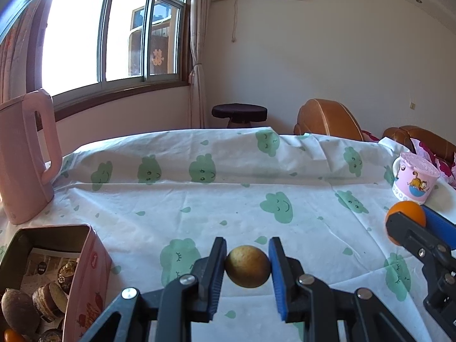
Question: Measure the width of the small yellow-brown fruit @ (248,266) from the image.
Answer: About 2.7 cm.

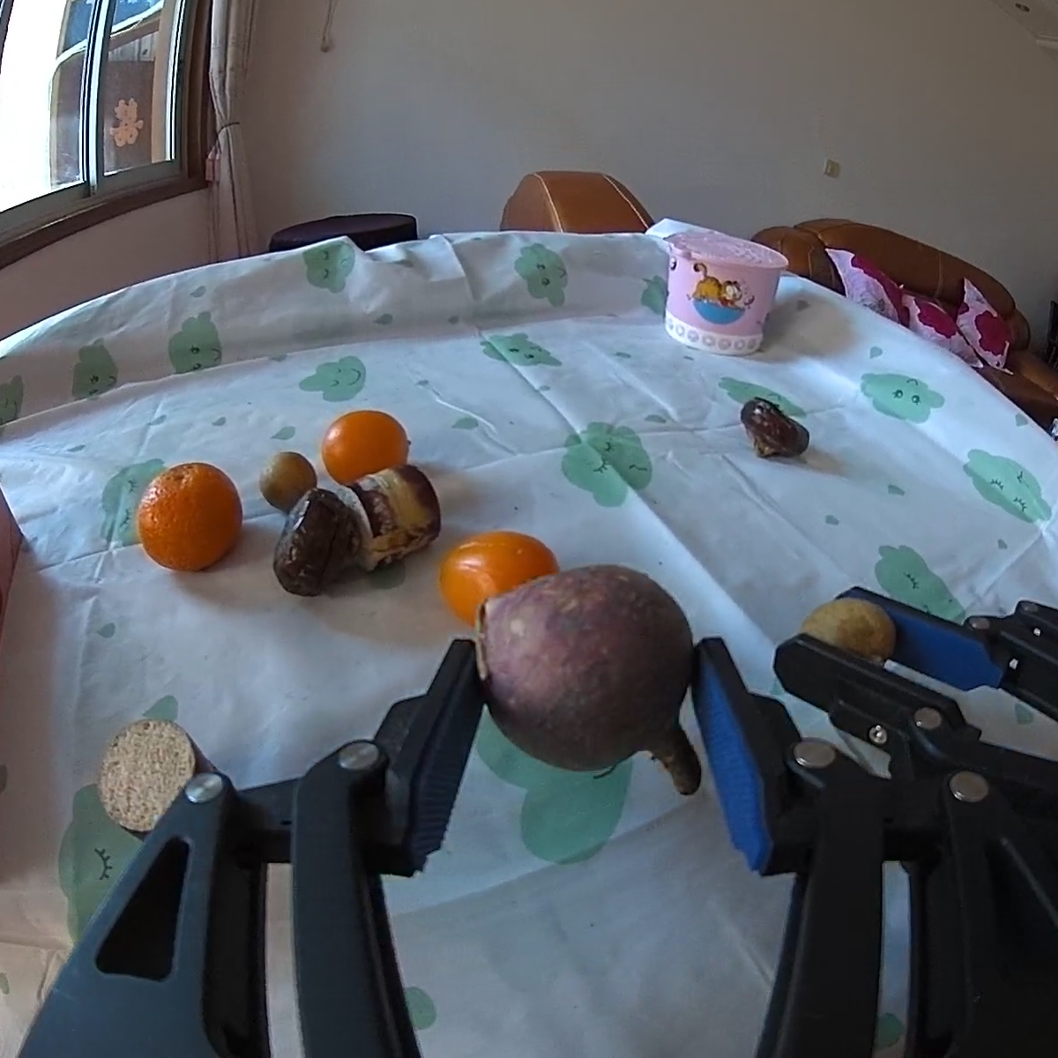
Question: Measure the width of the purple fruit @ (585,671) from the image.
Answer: About 4.3 cm.

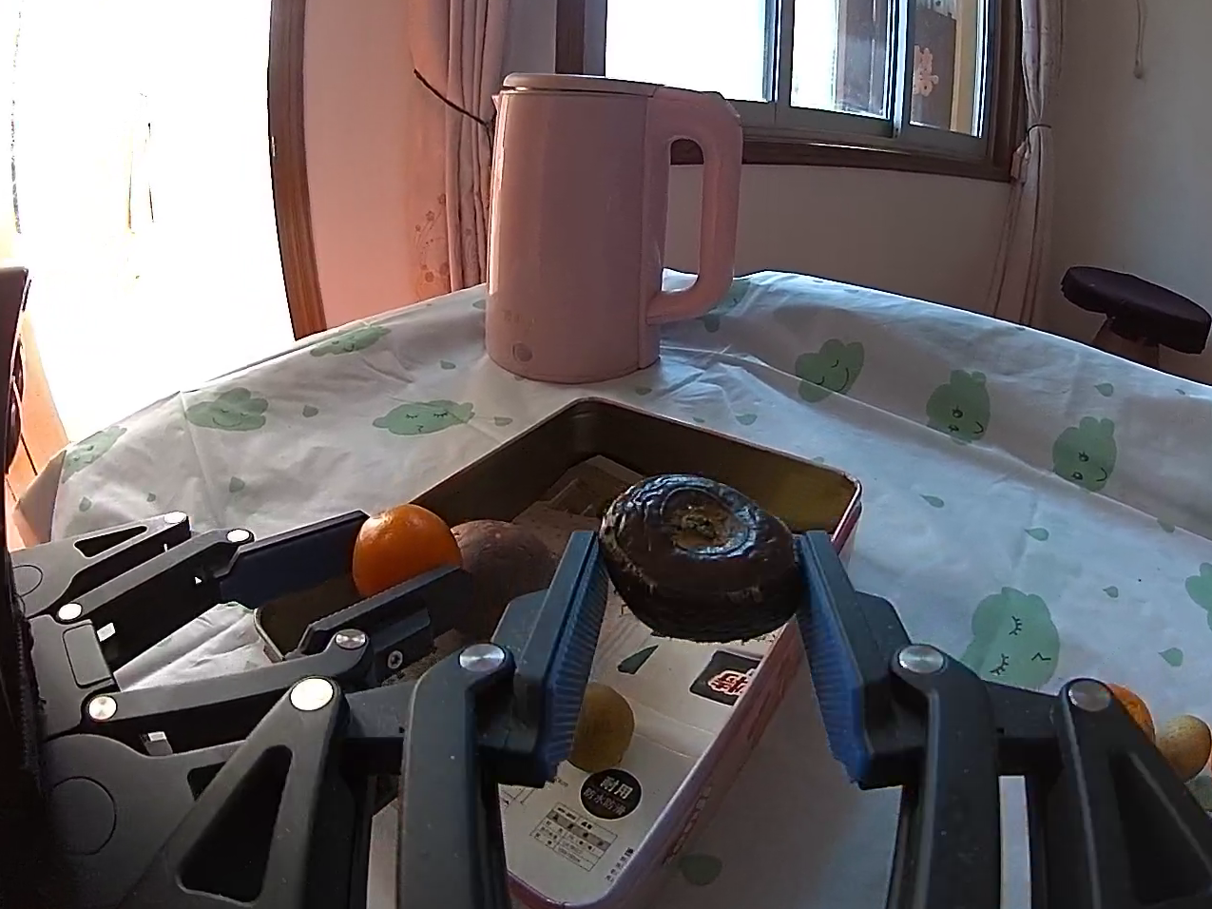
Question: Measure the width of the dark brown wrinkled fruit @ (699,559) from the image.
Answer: About 3.7 cm.

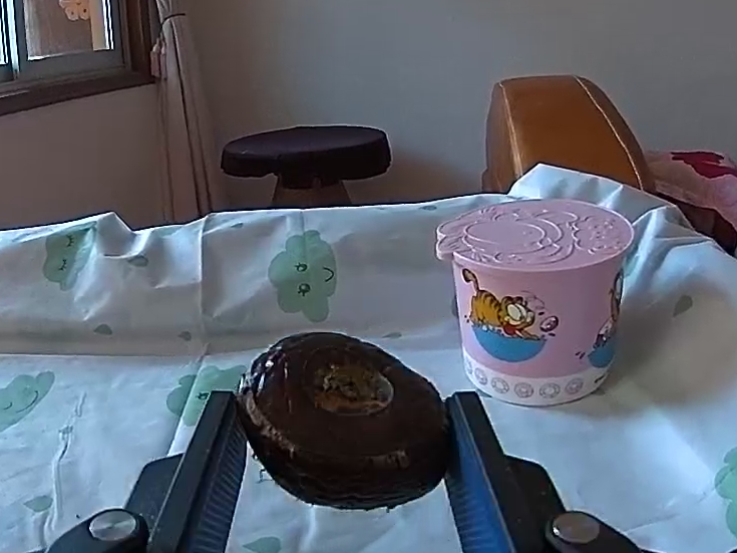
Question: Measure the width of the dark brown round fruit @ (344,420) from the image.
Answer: About 3.8 cm.

